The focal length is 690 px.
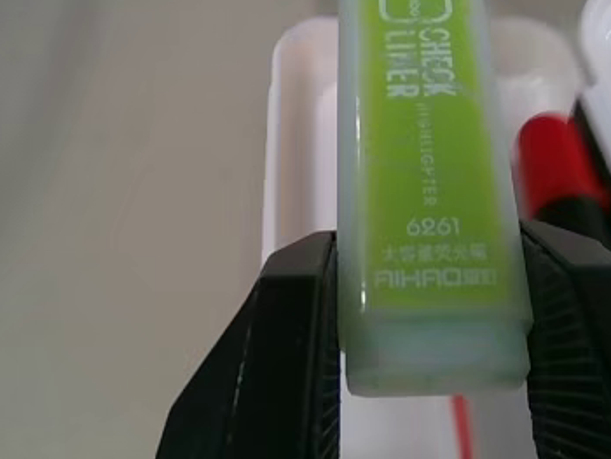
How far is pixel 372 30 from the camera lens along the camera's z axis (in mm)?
110

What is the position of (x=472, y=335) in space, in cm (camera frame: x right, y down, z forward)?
(2.1, 1.3, 8.4)

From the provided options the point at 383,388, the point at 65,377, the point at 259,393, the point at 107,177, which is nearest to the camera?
the point at 259,393

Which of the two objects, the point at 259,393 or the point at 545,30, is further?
the point at 545,30

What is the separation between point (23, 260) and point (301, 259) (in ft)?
0.40

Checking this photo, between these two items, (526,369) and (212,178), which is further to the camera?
(212,178)

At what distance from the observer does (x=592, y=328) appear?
0.07 metres

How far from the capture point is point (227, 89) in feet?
0.73

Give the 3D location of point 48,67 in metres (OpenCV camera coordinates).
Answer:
(-0.085, -0.054, 0.233)

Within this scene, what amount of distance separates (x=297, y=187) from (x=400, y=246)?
0.10m

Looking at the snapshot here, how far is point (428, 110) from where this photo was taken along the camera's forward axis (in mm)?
100

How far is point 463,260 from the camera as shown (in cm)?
8.8

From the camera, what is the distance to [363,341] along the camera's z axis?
8.7 centimetres

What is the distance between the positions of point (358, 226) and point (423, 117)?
2.0 centimetres

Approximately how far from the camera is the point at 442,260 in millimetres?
88

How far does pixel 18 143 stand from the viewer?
21.3cm
